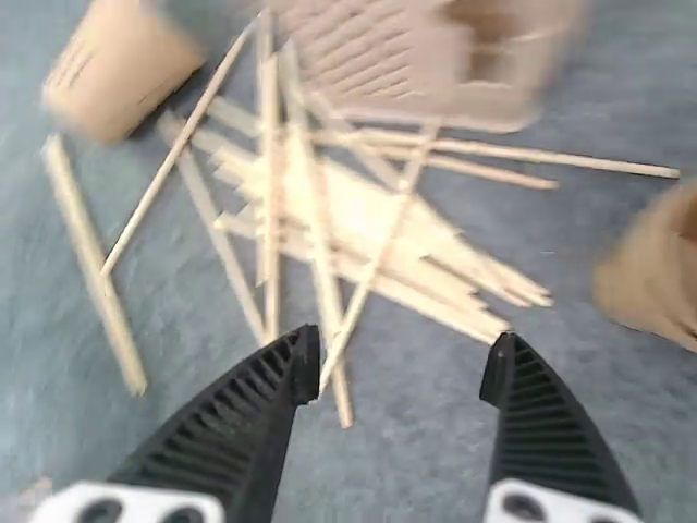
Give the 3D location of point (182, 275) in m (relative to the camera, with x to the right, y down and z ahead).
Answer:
(-0.118, 0.009, 0.328)

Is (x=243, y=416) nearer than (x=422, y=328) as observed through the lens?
Yes

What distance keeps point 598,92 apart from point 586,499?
29.8cm

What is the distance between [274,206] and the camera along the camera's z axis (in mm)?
319

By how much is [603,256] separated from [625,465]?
12.1 centimetres

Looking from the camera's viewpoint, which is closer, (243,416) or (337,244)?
(243,416)

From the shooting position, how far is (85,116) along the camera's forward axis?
0.301 metres

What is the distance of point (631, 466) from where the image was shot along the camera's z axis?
0.920ft

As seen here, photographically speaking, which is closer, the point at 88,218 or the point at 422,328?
the point at 422,328

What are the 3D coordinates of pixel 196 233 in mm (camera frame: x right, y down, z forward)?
(-110, -19, 331)

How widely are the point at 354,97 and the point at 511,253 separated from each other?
0.137m

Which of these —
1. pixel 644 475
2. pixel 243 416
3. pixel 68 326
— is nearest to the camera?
pixel 243 416

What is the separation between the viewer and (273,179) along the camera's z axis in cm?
32.2

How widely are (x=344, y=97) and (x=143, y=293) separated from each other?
0.608ft

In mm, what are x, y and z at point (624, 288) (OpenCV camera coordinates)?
(127, 12, 236)

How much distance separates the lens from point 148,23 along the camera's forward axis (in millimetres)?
286

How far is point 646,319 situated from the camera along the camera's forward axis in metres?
0.227

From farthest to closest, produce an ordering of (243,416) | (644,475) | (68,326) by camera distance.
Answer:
(68,326) → (644,475) → (243,416)

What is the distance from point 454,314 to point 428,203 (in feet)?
0.238

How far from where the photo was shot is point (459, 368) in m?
0.299

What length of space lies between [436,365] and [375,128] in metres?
0.158

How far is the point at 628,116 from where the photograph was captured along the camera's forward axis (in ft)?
1.005

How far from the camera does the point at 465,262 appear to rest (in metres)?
0.301
